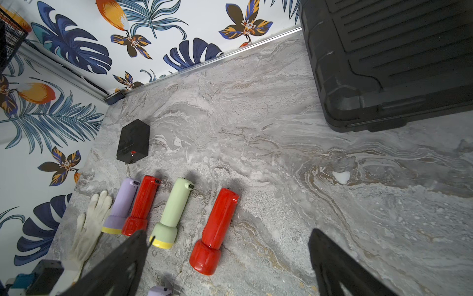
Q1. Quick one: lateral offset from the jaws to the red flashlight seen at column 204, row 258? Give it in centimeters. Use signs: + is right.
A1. -3.9

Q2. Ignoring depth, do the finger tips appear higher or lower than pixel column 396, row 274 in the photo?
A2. higher

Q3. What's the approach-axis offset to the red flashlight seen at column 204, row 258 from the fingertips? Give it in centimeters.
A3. 9.1

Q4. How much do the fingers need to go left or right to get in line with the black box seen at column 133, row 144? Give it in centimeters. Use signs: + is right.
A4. -25.8

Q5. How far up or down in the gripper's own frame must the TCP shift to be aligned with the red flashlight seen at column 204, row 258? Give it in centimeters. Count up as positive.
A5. -16.8

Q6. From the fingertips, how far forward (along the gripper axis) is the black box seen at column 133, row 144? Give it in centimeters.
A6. 33.2

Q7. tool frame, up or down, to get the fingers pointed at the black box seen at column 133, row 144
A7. down

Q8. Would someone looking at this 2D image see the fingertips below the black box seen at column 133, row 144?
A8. yes

